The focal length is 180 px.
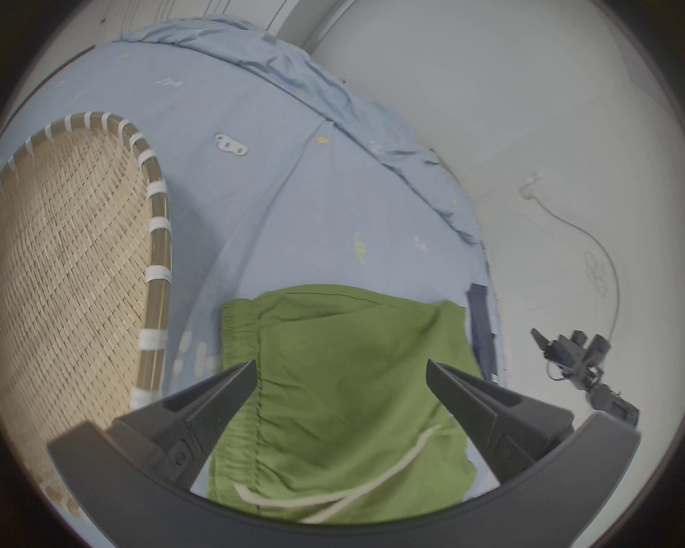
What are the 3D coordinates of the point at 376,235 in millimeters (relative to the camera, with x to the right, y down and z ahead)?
(56, -65, 303)

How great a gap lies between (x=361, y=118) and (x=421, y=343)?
0.53 m

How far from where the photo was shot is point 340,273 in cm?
22.7

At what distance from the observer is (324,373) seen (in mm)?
150

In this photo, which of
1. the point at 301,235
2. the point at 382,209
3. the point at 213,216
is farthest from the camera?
the point at 382,209

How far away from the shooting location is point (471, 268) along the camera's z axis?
632 mm

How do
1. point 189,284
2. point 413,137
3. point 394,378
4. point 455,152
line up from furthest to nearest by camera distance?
1. point 455,152
2. point 413,137
3. point 394,378
4. point 189,284

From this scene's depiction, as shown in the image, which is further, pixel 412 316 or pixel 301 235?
pixel 412 316

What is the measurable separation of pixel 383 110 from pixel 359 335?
28.43 inches

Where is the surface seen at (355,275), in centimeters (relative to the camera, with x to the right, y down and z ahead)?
(1.7, 0.2, 24.2)

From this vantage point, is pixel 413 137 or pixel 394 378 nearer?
pixel 394 378

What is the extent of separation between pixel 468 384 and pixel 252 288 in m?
0.17

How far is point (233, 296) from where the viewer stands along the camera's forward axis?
143mm

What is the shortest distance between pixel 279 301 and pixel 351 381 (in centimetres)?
10.0

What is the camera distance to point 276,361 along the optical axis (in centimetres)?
13.0

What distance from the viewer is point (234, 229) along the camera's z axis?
162 millimetres

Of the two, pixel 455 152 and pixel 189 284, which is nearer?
pixel 189 284

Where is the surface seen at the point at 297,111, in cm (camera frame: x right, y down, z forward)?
(-9.6, -34.1, 30.4)

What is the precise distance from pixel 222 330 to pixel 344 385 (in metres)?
0.11

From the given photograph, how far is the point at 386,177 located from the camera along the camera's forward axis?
42.3 centimetres

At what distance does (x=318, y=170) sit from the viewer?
10.76 inches

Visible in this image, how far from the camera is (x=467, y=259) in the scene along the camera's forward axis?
63.0 cm

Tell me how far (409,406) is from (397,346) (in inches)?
2.84
